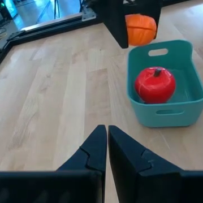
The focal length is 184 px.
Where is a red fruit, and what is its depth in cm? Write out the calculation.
Location: (154, 86)
Opposite edges: (134, 85), (175, 85)
Size in the image = 175 - 134 = 41 px
Physical size ~ 5.6 cm
Distance from the camera = focal length * physical size / size in the image = 184 * 5.6 / 41 = 25.1 cm
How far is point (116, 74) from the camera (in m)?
0.380
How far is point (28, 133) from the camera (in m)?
0.323
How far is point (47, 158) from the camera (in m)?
0.276
